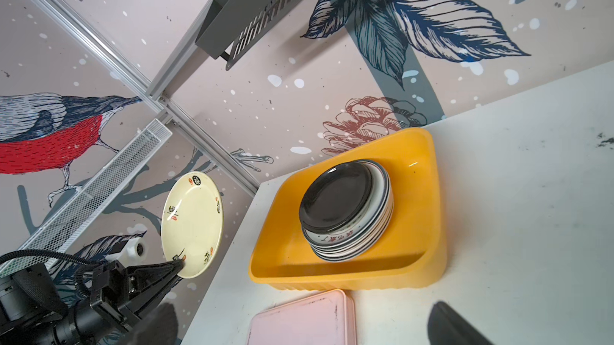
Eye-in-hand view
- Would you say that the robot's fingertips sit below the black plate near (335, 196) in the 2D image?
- yes
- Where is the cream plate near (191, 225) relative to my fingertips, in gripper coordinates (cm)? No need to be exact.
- 18 centimetres to the left, 18 centimetres down, 28 centimetres forward
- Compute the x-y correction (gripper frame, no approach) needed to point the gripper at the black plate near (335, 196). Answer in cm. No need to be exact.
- 6 centimetres to the right, 16 centimetres down
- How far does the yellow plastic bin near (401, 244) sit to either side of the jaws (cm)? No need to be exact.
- 15 centimetres to the right
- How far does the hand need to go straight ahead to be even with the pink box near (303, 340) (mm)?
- roughly 159 millimetres
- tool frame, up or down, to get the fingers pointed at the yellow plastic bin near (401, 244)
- down
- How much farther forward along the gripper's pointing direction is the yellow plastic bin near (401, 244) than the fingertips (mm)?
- roughly 233 millimetres
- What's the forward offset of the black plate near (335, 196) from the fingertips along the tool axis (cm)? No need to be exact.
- roughly 33 centimetres
